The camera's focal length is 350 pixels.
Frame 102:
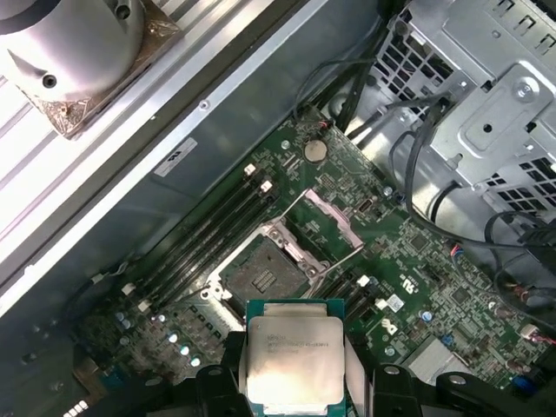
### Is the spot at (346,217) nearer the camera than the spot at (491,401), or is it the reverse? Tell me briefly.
The spot at (491,401), I think.

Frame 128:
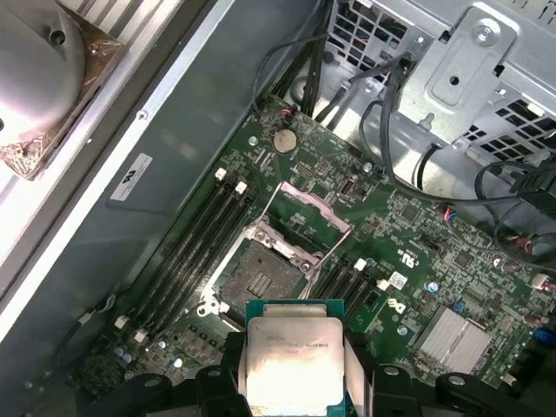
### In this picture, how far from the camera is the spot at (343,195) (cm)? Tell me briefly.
Maybe 29.5 centimeters.

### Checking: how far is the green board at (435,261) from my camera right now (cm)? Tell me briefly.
Looks like 29.0 centimeters.

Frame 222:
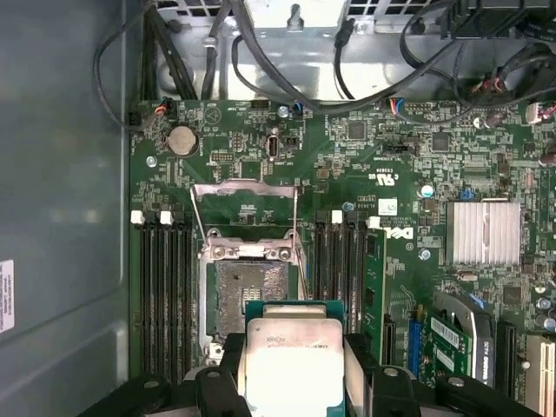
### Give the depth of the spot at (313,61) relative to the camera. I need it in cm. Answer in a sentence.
The spot at (313,61) sits about 25.5 centimeters away.

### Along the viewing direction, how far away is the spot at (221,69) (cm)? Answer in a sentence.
Its depth is about 26.0 centimeters.

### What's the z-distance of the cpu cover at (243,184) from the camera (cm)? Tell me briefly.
Looks like 24.1 centimeters.

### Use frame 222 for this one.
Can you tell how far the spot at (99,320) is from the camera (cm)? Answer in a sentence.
The depth is 21.8 centimeters.

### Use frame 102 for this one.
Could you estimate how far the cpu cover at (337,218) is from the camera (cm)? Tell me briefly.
About 30.8 centimeters.

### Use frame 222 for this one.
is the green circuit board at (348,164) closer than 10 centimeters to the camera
no

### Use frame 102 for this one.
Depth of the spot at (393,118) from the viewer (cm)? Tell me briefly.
Maybe 32.7 centimeters.

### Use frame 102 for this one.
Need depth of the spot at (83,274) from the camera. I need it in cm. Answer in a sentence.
The camera is 24.5 centimeters from the spot at (83,274).

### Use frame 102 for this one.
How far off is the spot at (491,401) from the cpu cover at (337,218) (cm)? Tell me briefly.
Straight line: 21.6 centimeters.

